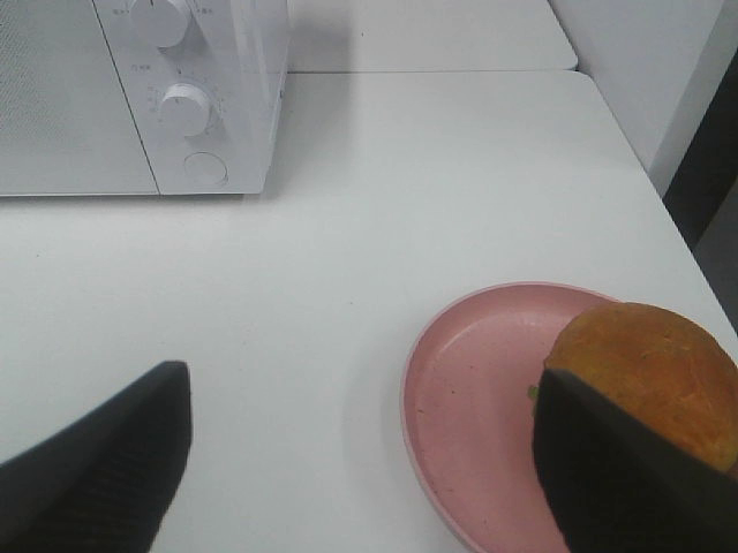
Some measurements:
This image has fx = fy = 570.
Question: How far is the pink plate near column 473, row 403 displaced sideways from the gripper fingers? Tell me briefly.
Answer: Estimate: 7.4 centimeters right.

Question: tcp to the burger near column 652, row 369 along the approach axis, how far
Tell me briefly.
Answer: Estimated 14.1 centimeters.

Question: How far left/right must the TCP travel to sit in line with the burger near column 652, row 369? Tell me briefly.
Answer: Looks like 14.0 centimeters right.

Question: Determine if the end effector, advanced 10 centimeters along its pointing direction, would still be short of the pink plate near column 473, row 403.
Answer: Yes

